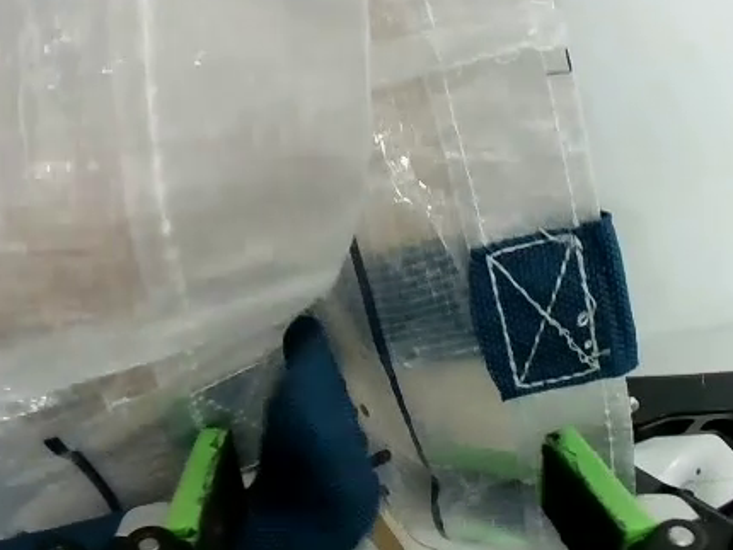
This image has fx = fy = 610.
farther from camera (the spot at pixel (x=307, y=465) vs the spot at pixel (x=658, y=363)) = spot at pixel (x=658, y=363)
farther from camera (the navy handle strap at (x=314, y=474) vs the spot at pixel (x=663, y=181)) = spot at pixel (x=663, y=181)
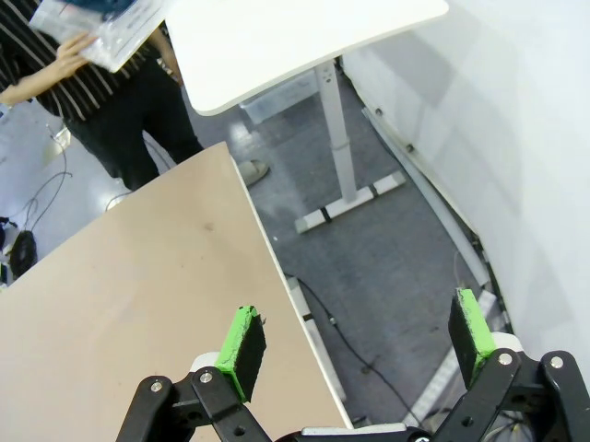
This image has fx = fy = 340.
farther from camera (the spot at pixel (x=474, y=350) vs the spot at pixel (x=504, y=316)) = spot at pixel (x=504, y=316)
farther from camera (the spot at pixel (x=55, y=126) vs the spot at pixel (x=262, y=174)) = spot at pixel (x=55, y=126)
